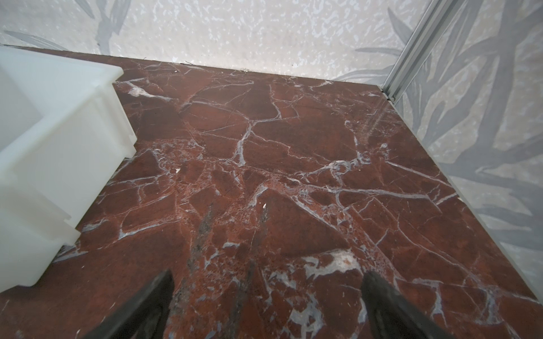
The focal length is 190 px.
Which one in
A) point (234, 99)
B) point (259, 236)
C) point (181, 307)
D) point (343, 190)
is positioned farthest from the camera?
point (234, 99)

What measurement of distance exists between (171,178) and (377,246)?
0.714 ft

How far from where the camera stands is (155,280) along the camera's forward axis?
0.084 meters

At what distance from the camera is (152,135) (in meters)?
0.238

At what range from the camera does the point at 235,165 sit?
0.225 meters

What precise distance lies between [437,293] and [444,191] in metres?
0.130

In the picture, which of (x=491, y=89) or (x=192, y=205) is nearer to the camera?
(x=192, y=205)

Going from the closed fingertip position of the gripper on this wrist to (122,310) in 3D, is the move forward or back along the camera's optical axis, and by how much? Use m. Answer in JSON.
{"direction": "back", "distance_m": 0.026}

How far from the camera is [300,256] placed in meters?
0.171

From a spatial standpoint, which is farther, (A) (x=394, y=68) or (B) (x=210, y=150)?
(A) (x=394, y=68)

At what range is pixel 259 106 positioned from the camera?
30.3 cm

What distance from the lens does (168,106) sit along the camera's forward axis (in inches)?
10.86

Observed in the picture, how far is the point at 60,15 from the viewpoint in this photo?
0.335 meters

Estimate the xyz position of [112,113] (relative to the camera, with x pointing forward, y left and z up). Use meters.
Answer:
(0.170, 0.135, 0.047)

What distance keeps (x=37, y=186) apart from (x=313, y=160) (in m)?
0.243

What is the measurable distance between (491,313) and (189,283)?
0.824ft

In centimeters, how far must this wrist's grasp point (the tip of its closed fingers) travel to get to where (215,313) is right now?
7.3

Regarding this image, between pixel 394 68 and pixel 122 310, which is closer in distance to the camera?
pixel 122 310

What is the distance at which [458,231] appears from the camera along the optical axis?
20.6 centimetres

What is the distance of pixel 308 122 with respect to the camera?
29.4cm

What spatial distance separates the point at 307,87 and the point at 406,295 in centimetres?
31.7

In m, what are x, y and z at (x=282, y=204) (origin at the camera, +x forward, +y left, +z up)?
(0.200, -0.019, -0.033)

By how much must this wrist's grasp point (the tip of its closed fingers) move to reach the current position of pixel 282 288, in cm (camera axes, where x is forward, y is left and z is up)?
(5.9, -1.5, -3.8)

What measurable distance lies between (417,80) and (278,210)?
411 millimetres

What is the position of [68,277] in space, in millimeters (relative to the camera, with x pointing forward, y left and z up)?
(141, 145, -74)

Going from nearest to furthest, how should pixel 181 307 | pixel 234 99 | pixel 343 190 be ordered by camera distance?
pixel 181 307
pixel 343 190
pixel 234 99

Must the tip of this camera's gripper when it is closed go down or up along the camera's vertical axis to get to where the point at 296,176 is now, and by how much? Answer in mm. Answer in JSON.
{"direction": "up", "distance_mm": 43}
